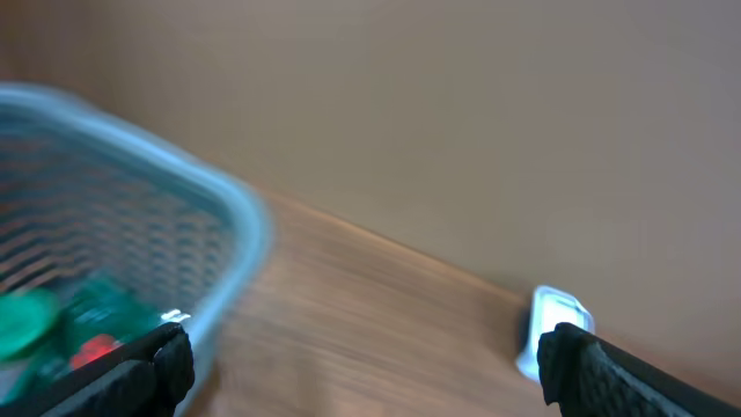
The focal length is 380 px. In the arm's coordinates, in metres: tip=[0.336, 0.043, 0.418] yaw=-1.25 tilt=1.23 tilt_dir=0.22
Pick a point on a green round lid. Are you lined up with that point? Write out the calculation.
Green round lid: at (29, 311)
Where the gripper would land if lowered vertically: below the image
Offset right in the image ≈ -0.246 m
Offset up in the image ≈ 0.130 m
Image right, in the arm's axes = (cos(yaw), sin(yaw)) = (cos(-1.25), sin(-1.25)) = (0.315, -0.949)
Image up, in the arm's axes = (-sin(yaw), cos(yaw)) = (0.949, 0.315)
Move = offset right × image right + offset up × image up = -0.246 × (0.315, -0.949) + 0.130 × (0.949, 0.315) = (0.046, 0.274) m
New position = tip + move = (0.336, 0.043) + (0.046, 0.274) = (0.382, 0.317) m
Distance to move = √(0.046² + 0.274²) = 0.278 m
Lined up (within 0.02 m)? 0.278 ≥ 0.02, so no
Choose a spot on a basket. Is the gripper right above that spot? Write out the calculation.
Basket: at (117, 207)
Where the gripper would land if lowered vertically: below the image
Offset right in the image ≈ -0.196 m
Offset up in the image ≈ 0.219 m
Image right, in the arm's axes = (cos(yaw), sin(yaw)) = (cos(-1.25), sin(-1.25)) = (0.315, -0.949)
Image up, in the arm's axes = (-sin(yaw), cos(yaw)) = (0.949, 0.315)
Move = offset right × image right + offset up × image up = -0.196 × (0.315, -0.949) + 0.219 × (0.949, 0.315) = (0.146, 0.255) m
New position = tip + move = (0.336, 0.043) + (0.146, 0.255) = (0.482, 0.298) m
Distance to move = √(0.146² + 0.255²) = 0.294 m
Lined up (within 0.02 m)? 0.294 ≥ 0.02, so no
